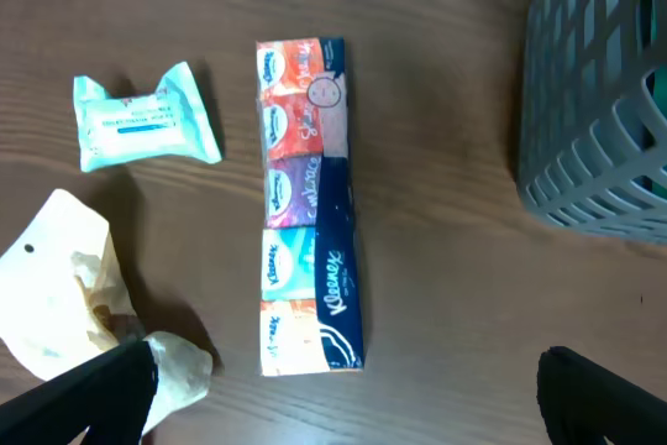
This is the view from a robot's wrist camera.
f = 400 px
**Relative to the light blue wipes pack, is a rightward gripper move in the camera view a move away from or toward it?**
Away from.

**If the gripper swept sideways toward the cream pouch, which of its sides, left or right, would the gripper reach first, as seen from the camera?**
Right.

